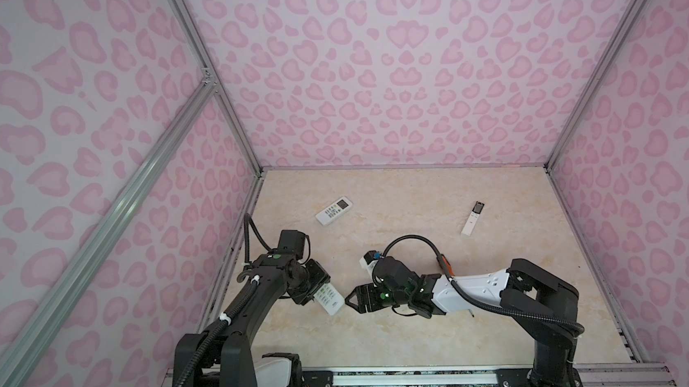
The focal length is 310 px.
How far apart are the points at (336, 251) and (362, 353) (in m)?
0.317
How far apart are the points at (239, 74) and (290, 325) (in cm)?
77.0
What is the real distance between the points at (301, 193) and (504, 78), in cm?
80.5
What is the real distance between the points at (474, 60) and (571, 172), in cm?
57.6
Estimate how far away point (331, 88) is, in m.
1.004
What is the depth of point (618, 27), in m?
0.862
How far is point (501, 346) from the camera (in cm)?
81.5
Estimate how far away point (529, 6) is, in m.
0.835
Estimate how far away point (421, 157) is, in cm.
123.3
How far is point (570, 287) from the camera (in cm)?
50.9
